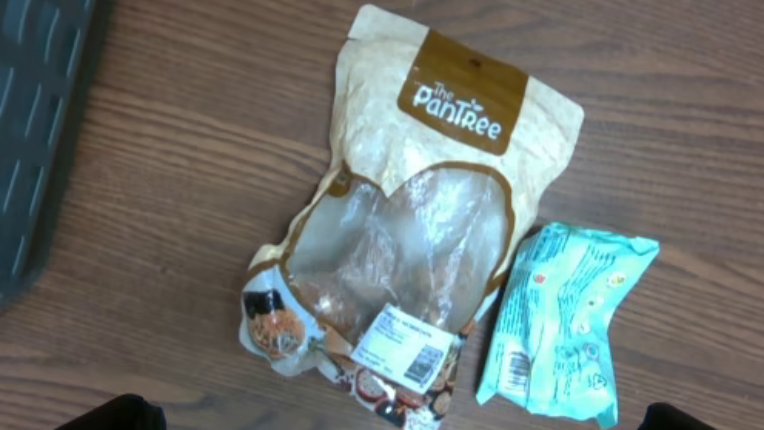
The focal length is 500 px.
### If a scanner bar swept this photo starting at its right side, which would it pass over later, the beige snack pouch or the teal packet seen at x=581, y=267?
the beige snack pouch

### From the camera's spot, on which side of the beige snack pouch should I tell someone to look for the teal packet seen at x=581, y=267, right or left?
right

